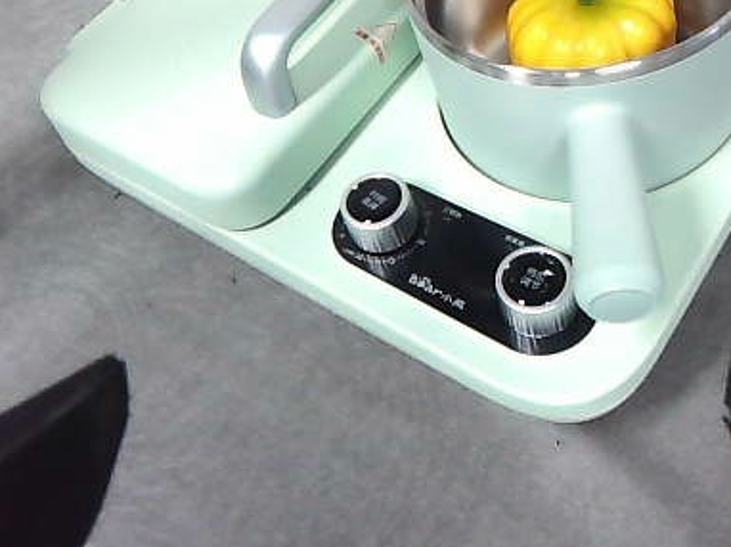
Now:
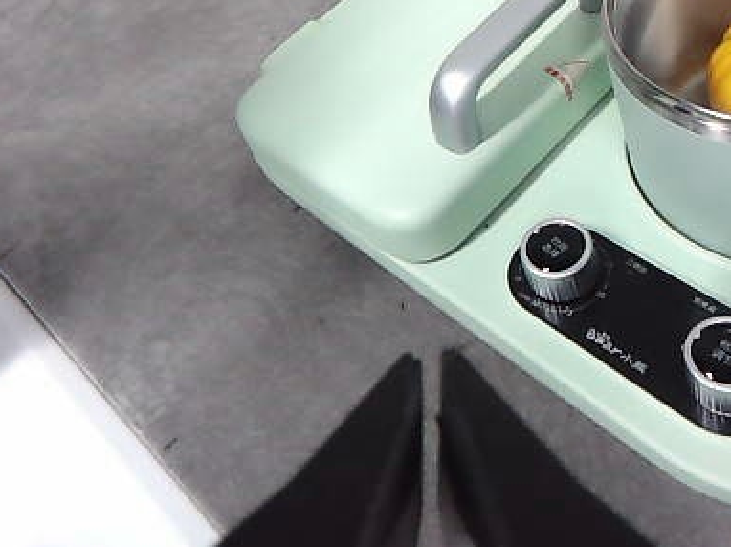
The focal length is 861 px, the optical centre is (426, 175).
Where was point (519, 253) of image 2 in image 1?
[341, 210]
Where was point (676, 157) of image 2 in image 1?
[481, 106]
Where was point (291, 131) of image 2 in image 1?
[102, 110]
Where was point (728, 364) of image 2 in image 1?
[535, 289]
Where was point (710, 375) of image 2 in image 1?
[521, 302]
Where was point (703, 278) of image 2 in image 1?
[511, 217]
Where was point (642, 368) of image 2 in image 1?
[461, 304]
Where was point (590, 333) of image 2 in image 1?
[412, 279]
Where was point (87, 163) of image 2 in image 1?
out of view
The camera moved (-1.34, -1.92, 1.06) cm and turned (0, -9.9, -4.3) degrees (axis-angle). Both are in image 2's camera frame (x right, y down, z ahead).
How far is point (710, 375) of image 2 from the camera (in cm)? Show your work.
Same point in image 1: (521, 302)
Lens distortion: small
With the camera's turn undone = (521, 302) rotated by (0, 9.9, 4.3) degrees = (666, 319)
Shift in y = 319 − 375 = -56 px
Pixels from centre = 319 − 175 = 144 px
Depth = (focal length × move down − pixels from centre × move ahead) ÷ shift = (861 × (-1.92) − 144 × 1.06) ÷ (-56) = (-1653.12 − 152.64) ÷ (-56) = -1805.76 ÷ (-56) = 32.2 cm
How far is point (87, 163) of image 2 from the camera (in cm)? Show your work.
Same point in image 1: out of view, so can't triangulate
Depth by eye ≈ 63.0 cm
